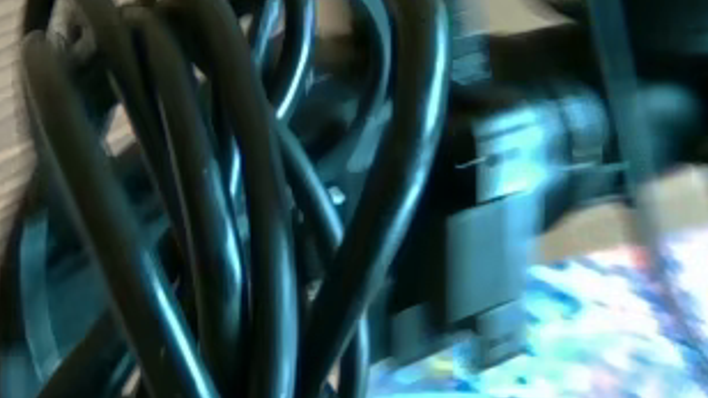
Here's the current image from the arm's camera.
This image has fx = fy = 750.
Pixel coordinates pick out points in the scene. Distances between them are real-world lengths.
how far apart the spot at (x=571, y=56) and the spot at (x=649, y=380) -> Approx. 100.8 cm
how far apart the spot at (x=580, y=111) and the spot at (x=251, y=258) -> Approx. 14.5 cm
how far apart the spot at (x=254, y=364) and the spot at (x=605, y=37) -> Approx. 16.4 cm
